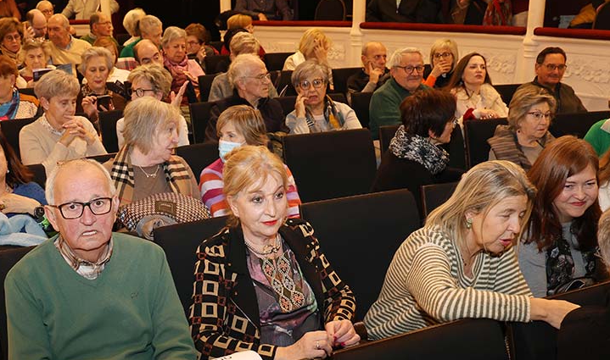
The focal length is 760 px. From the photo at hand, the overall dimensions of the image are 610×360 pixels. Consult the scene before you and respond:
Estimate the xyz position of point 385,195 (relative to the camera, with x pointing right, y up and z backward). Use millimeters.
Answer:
(297, -57, -2839)

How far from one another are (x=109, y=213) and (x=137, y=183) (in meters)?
1.12

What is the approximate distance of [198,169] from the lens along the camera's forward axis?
3.63m

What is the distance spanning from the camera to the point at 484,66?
16.9ft

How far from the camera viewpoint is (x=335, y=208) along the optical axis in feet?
8.95

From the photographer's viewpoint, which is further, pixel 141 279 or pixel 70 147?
pixel 70 147

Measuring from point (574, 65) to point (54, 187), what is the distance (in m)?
5.52

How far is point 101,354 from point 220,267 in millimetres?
435

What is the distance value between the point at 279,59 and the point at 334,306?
569cm

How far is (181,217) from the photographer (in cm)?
302

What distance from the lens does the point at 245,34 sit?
6702 mm

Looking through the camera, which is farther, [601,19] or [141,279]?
[601,19]

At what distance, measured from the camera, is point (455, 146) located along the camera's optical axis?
178 inches

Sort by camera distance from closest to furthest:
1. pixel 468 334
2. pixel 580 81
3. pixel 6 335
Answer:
pixel 468 334 < pixel 6 335 < pixel 580 81

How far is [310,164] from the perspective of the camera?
151 inches

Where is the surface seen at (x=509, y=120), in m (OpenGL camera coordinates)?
(1.07, 0.31, -4.09)

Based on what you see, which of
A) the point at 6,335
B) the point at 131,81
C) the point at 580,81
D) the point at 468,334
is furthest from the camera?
the point at 580,81

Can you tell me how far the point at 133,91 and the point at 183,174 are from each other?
1.54m

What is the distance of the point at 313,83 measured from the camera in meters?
4.61

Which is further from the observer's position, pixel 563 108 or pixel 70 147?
pixel 563 108

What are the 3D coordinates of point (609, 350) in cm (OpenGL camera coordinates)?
(63, -35, -161)

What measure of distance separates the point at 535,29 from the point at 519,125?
3.32 meters

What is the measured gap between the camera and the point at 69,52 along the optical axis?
6897mm
